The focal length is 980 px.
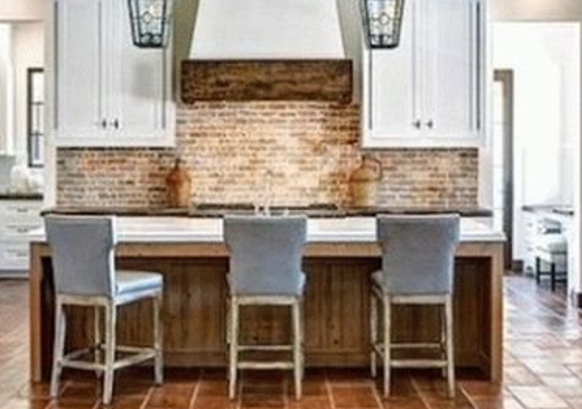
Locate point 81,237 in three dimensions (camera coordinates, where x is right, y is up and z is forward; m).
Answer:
(-1.08, -0.17, 5.07)

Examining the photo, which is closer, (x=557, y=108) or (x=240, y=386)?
(x=240, y=386)

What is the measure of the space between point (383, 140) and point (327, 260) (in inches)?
99.1

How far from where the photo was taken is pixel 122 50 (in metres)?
8.00

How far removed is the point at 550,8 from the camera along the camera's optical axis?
27.1 feet

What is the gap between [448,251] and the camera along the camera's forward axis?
5246 millimetres

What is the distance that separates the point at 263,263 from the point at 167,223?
1064mm

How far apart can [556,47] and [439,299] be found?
5.84 meters

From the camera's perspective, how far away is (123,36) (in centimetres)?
799

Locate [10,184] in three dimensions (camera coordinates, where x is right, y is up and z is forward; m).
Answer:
(-2.99, 0.22, 10.37)

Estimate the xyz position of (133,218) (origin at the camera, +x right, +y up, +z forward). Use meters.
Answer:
(-1.07, -0.09, 6.65)

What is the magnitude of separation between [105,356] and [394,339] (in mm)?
1684

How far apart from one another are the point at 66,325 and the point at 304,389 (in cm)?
144

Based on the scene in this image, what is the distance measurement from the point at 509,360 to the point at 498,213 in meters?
4.51

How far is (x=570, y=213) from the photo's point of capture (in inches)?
357

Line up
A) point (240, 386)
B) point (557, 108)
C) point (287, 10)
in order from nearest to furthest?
point (240, 386)
point (287, 10)
point (557, 108)

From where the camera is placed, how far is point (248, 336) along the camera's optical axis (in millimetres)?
5820

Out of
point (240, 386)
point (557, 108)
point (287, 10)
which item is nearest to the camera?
point (240, 386)

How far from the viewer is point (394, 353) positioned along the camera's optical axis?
5823 millimetres

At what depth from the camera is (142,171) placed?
27.4 feet

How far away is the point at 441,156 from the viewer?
330 inches

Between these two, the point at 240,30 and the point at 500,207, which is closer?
the point at 240,30

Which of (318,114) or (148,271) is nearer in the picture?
(148,271)
